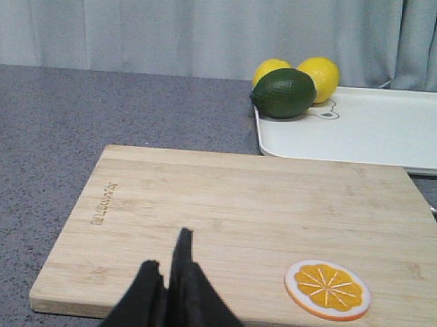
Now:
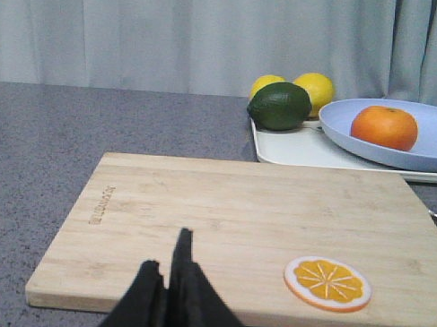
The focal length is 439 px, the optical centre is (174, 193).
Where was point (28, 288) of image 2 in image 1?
[32, 295]
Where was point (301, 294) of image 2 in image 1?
[301, 301]
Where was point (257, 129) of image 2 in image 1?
[261, 117]
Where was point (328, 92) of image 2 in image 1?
[334, 77]
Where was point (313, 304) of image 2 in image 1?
[313, 312]
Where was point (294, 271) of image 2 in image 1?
[295, 276]
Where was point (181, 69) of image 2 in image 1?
[184, 51]
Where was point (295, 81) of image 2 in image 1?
[300, 66]
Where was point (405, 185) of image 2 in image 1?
[408, 181]
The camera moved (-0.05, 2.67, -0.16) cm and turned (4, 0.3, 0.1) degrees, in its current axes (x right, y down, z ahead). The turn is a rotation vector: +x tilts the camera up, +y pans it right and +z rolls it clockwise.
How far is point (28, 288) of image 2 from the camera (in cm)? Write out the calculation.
In image 1: (32, 295)
Lens distortion: small
With the camera's turn undone = (32, 295) rotated by (-4, -0.3, -0.1) degrees = (27, 328)
Disparity in y = 328 - 288 = 40 px
Pixels from centre = 328 - 193 = 135 px
Depth = (focal length * move down - pixels from centre * move ahead) / disparity = (439 * 2.67 - 135 * (-0.16)) / 40 = (1172.13 - (-21.6)) / 40 = 1193.73 / 40 = 29.8 cm
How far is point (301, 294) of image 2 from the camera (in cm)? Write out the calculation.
In image 1: (301, 301)
Lens distortion: small
With the camera's turn undone = (301, 301) rotated by (-4, -0.3, -0.1) degrees = (301, 334)
Disparity in y = 334 - 294 = 40 px
Pixels from centre = 334 - 193 = 141 px
Depth = (focal length * move down - pixels from centre * move ahead) / disparity = (439 * 2.67 - 141 * (-0.16)) / 40 = (1172.13 - (-22.56)) / 40 = 1194.69 / 40 = 29.9 cm
